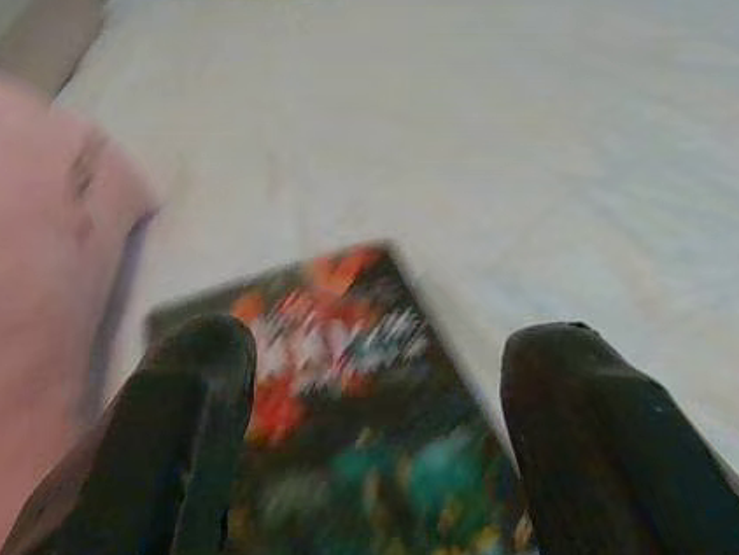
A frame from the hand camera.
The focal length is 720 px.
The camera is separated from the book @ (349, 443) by 312 millimetres.
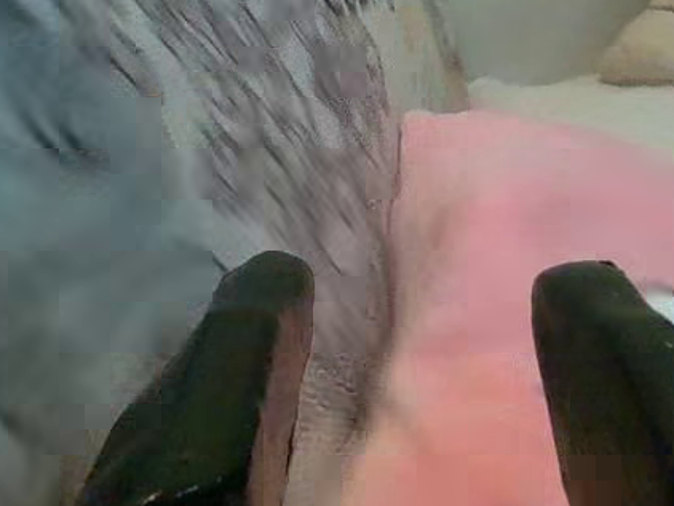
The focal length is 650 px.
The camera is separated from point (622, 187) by 250 millimetres.
